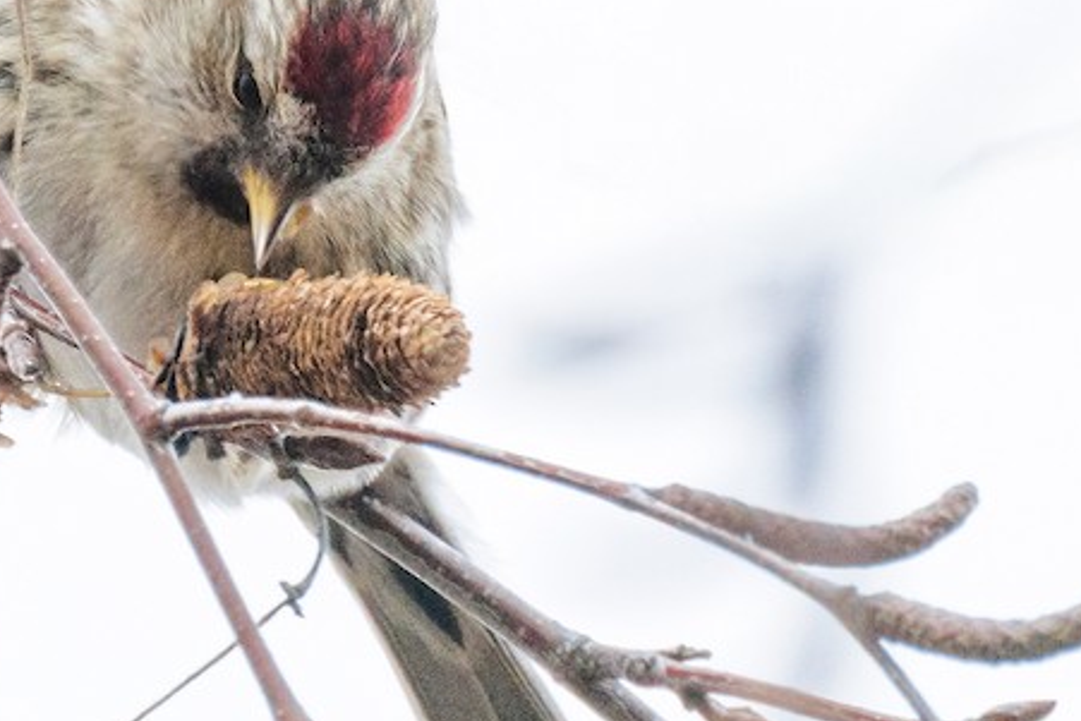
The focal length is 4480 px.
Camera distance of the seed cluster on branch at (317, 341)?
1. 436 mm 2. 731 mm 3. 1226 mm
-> 1
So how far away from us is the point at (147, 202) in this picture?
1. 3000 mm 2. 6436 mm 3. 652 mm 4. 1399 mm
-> 3
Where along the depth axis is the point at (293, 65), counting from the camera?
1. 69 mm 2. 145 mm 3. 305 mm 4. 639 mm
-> 4
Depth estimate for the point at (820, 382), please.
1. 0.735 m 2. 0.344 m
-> 2
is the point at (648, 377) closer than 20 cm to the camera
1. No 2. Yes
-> 1
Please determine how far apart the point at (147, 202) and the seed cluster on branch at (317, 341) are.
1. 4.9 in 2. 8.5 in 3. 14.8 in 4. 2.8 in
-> 2
